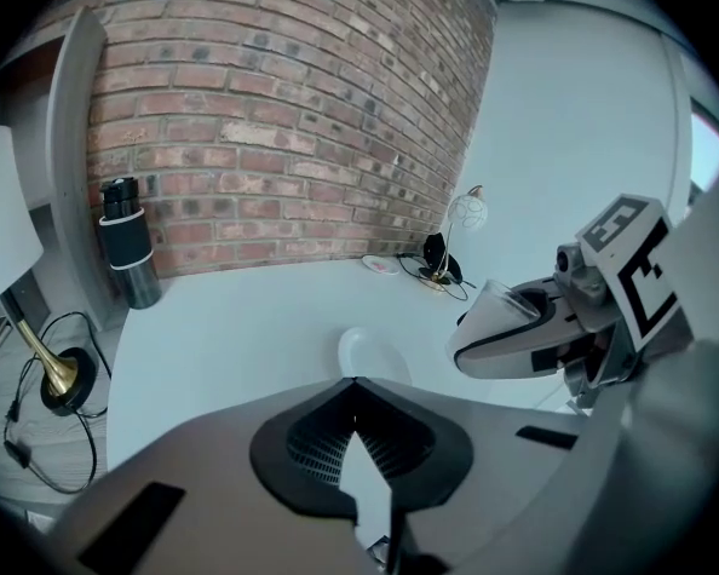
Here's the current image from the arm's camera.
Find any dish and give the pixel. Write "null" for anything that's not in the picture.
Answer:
[373, 352]
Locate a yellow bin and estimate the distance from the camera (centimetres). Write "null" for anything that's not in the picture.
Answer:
null
